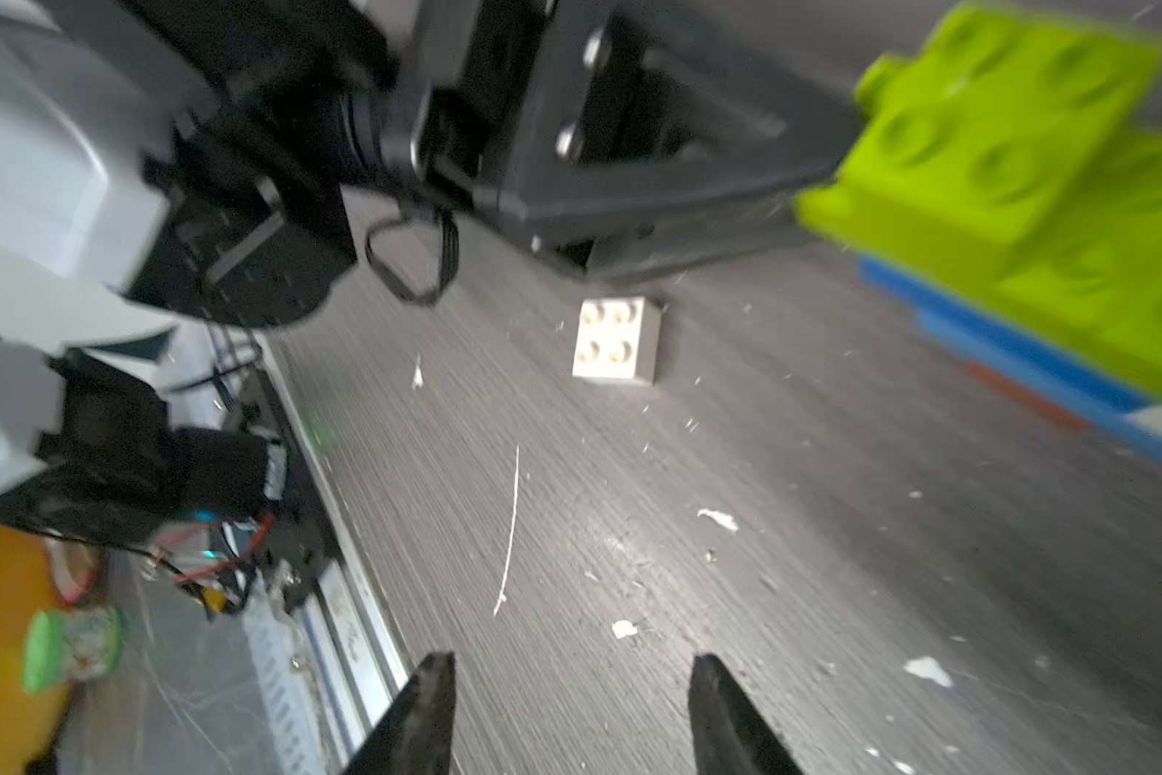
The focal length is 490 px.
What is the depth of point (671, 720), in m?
0.188
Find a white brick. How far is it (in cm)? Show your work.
Pixel: (614, 340)
Edges: (576, 333), (658, 344)
Apparent size = √((658 - 576)² + (344 - 333)²) = 83 px
Physical size ≈ 3.7 cm
Distance from the camera = focal length × physical size / apparent size = 490 × 3.7 / 83 = 21.8 cm
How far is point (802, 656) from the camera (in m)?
0.167
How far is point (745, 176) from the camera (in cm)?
10.8
